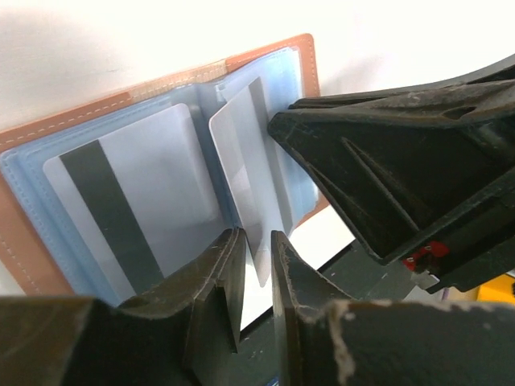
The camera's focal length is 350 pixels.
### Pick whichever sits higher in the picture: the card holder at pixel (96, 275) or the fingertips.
The fingertips.

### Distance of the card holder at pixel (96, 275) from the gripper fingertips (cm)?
6.4 cm.

